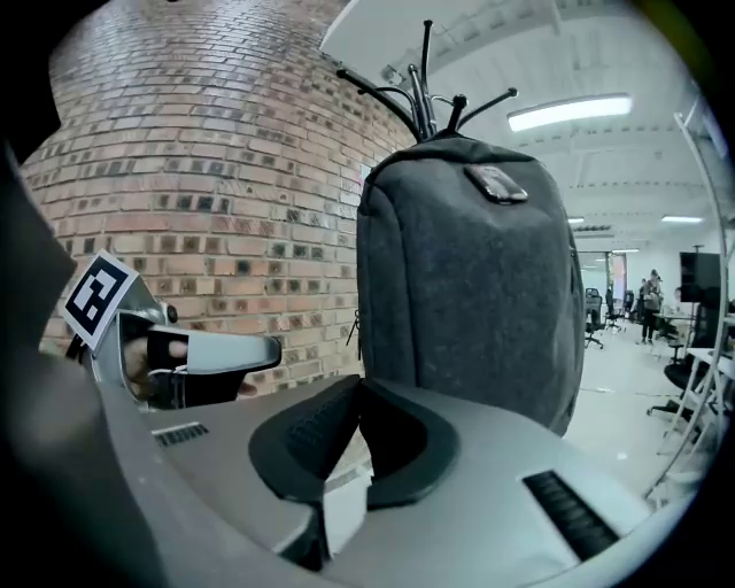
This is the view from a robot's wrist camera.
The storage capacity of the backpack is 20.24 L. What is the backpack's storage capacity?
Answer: 20.24 L
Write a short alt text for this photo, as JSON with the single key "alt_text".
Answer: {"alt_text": "Fisheye view of a dark grey backpack on a black coat stand beside a brick wall, with an office in the background"}
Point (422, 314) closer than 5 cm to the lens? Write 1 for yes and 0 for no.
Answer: 0
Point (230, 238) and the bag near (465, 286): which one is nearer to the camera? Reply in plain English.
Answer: The bag near (465, 286) is closer to the camera.
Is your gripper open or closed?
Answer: Closed, with the tips together
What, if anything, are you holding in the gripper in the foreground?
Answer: I don't appear to be holding anything in it.
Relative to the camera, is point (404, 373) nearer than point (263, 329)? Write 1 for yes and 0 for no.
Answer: 1
